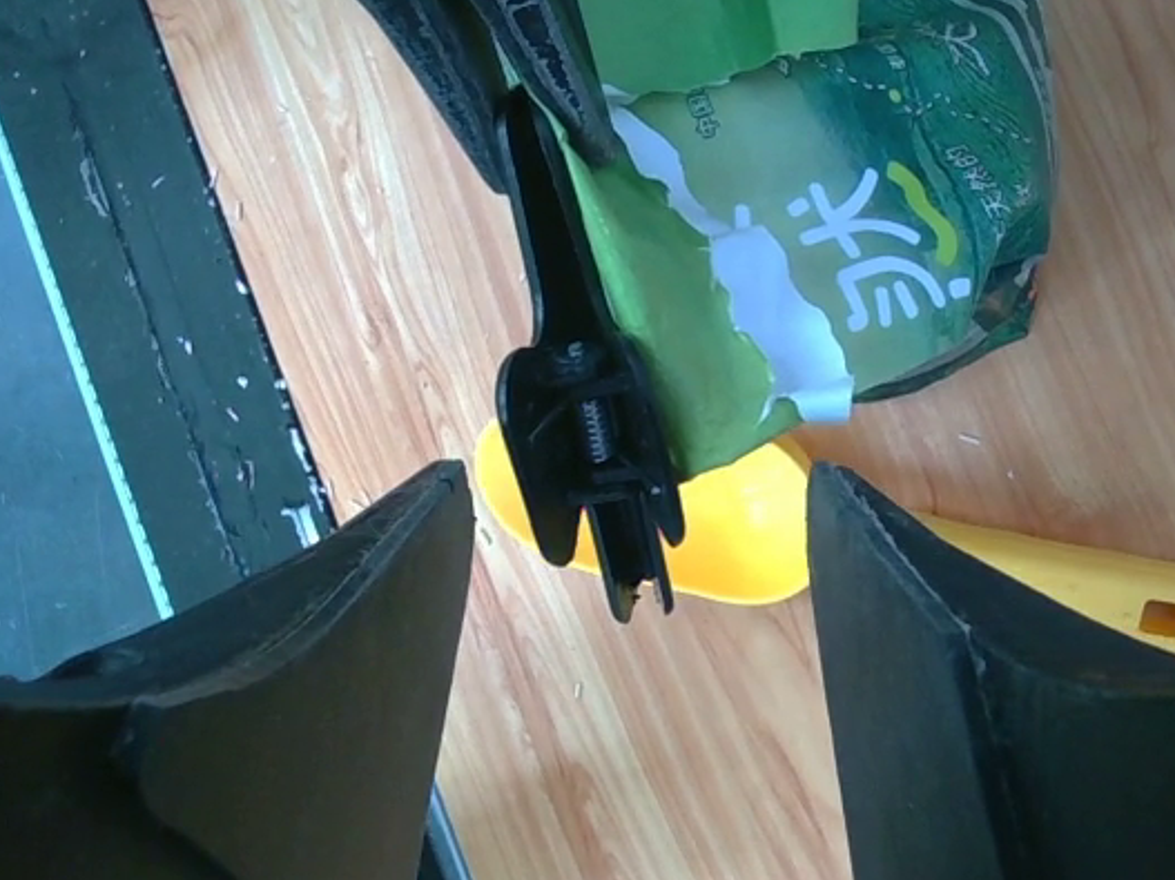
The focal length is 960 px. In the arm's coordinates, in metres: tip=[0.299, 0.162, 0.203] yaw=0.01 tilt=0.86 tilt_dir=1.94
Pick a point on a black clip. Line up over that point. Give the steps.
Black clip: pixel (578, 408)
Going straight down, the gripper lands at: (599, 491)
Offset right in the image: about 0.000 m
Offset up in the image: about 0.013 m
Image right, in the arm's axes = (cos(yaw), sin(yaw)) = (cos(0.01), sin(0.01)) = (1.000, 0.010)
Image up, in the arm's axes = (-sin(yaw), cos(yaw)) = (-0.010, 1.000)
Move = offset right * image right + offset up * image up = 0.000 * (1.000, 0.010) + 0.013 * (-0.010, 1.000) = (0.000, 0.013) m
Goal = tip + move = (0.299, 0.162) + (0.000, 0.013) = (0.299, 0.175) m
Distance to move = sqrt(0.000^2 + 0.013^2) = 0.013 m
Lined up already (within 0.02 m)? 0.013 < 0.02, so yes
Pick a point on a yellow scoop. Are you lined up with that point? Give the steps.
Yellow scoop: pixel (734, 564)
Going straight down, the gripper lands at: (599, 491)
Offset right in the image: about -0.030 m (measured parallel to the ground, though from here the point appears right of the landing spot)
Offset up in the image: about -0.060 m
Image right, in the arm's axes = (cos(yaw), sin(yaw)) = (cos(0.01), sin(0.01)) = (1.000, 0.010)
Image up, in the arm's axes = (-sin(yaw), cos(yaw)) = (-0.010, 1.000)
Move = offset right * image right + offset up * image up = -0.030 * (1.000, 0.010) + (-0.060) * (-0.010, 1.000) = (-0.029, -0.060) m
Goal = tip + move = (0.299, 0.162) + (-0.029, -0.060) = (0.270, 0.102) m
Distance to move = sqrt((-0.029)^2 + (-0.060)^2) = 0.067 m
Lined up (within 0.02 m)? 0.067 >= 0.02, so no
